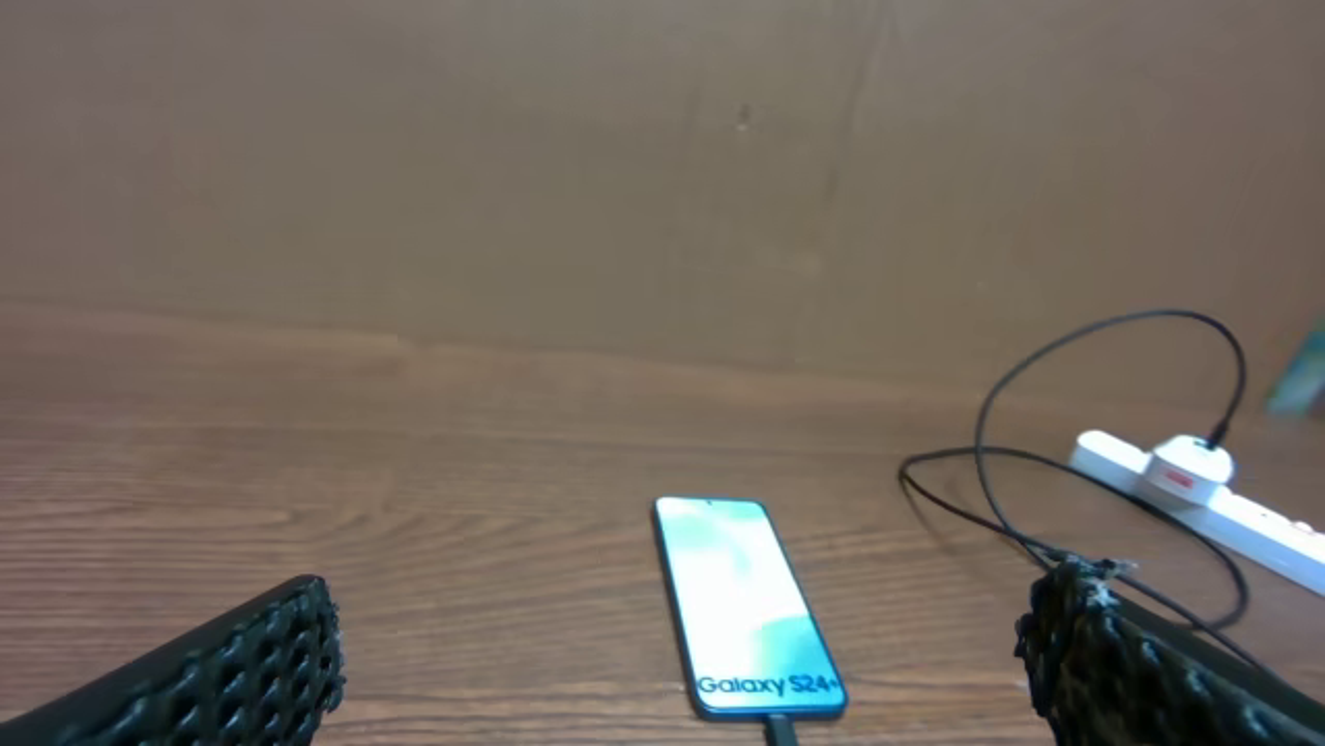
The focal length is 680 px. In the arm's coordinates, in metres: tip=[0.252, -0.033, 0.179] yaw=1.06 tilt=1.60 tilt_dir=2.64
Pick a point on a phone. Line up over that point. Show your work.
Phone: at (760, 670)
Going straight down, the gripper lands: below the picture
Gap right in the picture ≈ 0.086 m
Gap up in the picture ≈ 0.163 m
Picture right, in the arm's axes = (cos(yaw), sin(yaw)) = (cos(1.06), sin(1.06)) = (0.489, 0.872)
Picture up, in the arm's axes = (-sin(yaw), cos(yaw)) = (-0.872, 0.489)
Move = gap right * picture right + gap up * picture up = 0.086 * (0.489, 0.872) + 0.163 * (-0.872, 0.489) = (-0.100, 0.155) m
Target = tip + move = (0.252, -0.033) + (-0.100, 0.155) = (0.152, 0.122) m
Length of the move = sqrt((-0.100)^2 + 0.155^2) = 0.184 m
Lined up before the move (within 0.02 m)? 0.184 >= 0.02, so no
